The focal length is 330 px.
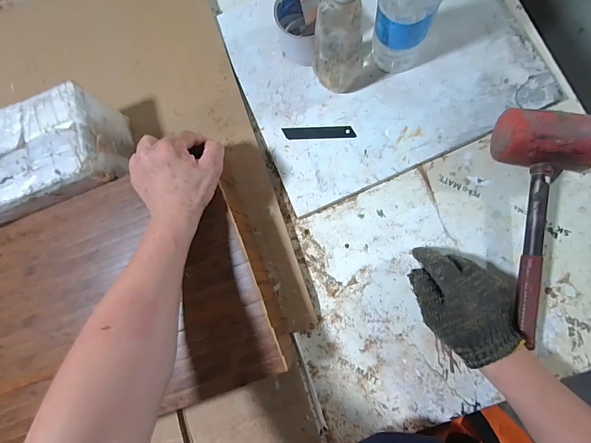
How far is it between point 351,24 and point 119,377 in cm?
38.1

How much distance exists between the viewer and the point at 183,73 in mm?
491

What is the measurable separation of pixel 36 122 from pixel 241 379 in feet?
1.255

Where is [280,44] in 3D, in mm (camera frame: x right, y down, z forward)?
(-21, -256, 476)

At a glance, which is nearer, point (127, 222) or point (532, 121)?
point (532, 121)

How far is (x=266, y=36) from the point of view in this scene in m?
0.482

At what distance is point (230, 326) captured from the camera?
0.364m

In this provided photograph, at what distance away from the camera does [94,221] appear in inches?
16.53

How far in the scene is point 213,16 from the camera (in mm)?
505

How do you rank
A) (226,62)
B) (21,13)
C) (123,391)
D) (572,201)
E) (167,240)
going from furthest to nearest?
(21,13), (226,62), (572,201), (167,240), (123,391)

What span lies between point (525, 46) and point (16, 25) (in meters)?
0.768

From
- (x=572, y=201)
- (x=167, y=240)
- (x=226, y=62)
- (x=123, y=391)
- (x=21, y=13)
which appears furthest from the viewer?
(x=21, y=13)

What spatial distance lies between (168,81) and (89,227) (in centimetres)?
23.7

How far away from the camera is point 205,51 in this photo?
1.614ft

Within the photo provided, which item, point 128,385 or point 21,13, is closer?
point 128,385

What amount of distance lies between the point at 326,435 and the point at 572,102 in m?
0.523

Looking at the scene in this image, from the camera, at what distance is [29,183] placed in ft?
1.302

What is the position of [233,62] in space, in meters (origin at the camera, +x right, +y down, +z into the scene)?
(-0.089, -0.232, 0.485)

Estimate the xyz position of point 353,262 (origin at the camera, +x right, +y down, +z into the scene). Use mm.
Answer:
(78, 54, 426)

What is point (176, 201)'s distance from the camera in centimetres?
35.1

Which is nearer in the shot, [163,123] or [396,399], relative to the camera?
[396,399]

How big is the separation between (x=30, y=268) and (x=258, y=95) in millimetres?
367

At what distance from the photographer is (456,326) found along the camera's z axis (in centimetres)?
33.5
